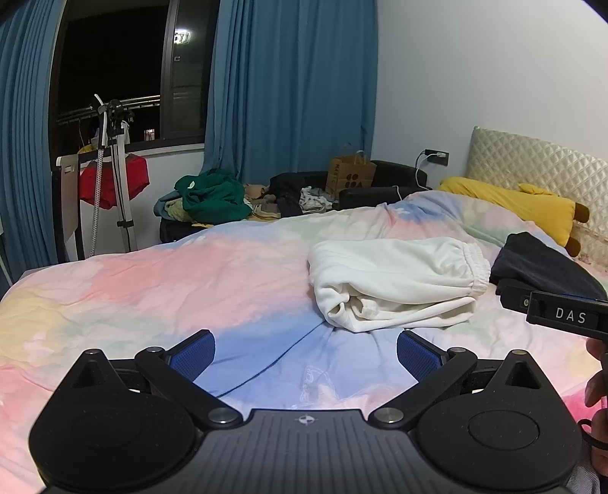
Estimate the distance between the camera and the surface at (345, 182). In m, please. around 2.01 meters
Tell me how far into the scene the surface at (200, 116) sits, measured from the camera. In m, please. around 1.87 meters
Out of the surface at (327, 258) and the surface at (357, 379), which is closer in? the surface at (357, 379)
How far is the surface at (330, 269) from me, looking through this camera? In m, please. around 0.52 meters
